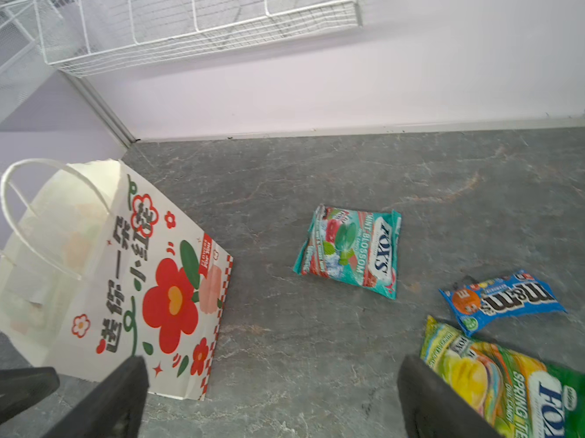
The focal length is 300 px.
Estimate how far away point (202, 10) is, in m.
0.555
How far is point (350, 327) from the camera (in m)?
0.420
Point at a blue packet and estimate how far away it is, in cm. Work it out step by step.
Location: (502, 301)
Edge pixels: (453, 313), (550, 288)
Apparent span = sqrt((550 - 453)**2 + (313 - 288)**2) = 100 px
Real span ~ 12.0 cm
Depth = focal length * real span / apparent span = 300 * 12.0 / 100 = 36.0 cm
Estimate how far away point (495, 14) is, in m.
0.441
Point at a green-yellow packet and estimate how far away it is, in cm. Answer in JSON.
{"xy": [507, 397], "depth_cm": 30.3}
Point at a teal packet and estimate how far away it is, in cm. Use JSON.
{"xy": [349, 249], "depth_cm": 44.7}
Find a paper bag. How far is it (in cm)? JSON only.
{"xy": [127, 298], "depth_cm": 31.0}
